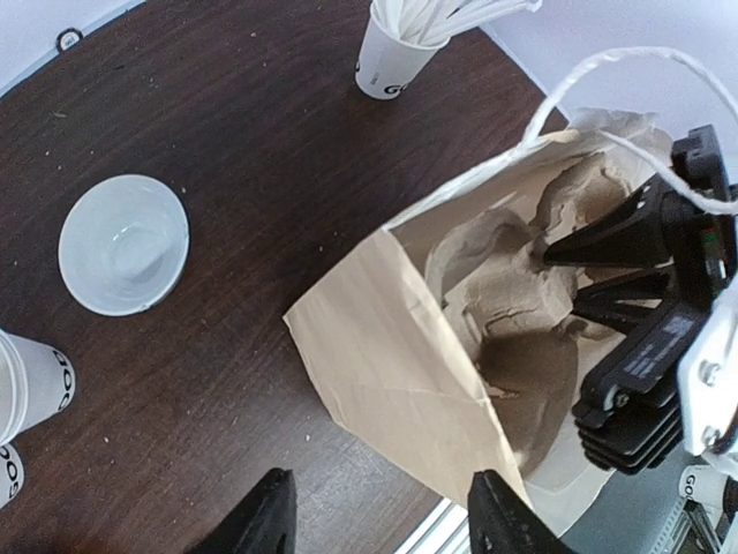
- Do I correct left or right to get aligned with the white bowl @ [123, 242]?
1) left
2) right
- 1
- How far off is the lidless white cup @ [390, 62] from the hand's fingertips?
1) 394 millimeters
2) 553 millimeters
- 1
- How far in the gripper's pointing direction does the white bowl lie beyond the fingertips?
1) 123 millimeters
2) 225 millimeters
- 2
